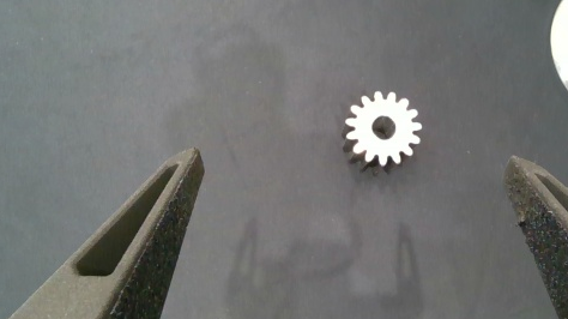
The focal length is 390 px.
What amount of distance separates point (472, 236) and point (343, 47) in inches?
6.56

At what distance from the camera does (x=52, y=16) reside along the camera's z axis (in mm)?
306

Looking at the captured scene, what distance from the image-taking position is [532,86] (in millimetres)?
279

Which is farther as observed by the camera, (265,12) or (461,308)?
(265,12)

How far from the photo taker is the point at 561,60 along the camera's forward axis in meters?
0.278

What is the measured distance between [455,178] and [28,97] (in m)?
0.310

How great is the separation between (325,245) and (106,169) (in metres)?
0.160

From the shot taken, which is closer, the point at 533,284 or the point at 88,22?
the point at 533,284

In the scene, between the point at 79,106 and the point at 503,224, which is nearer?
the point at 503,224

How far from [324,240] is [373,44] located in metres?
0.150

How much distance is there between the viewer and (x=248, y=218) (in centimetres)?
27.0

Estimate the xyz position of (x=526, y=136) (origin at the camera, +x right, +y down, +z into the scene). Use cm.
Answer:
(18.0, -1.8, 27.2)

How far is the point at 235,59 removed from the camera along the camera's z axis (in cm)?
29.3

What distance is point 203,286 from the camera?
263 mm

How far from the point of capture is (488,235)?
0.852 feet

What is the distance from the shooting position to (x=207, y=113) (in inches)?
11.26

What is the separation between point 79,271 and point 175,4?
10.44 inches

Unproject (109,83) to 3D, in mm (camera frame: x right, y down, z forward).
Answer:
(-124, -54, 293)

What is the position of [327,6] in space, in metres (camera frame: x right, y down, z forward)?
(0.034, -0.116, 0.298)

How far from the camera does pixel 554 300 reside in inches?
3.53

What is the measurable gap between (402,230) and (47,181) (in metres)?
0.247
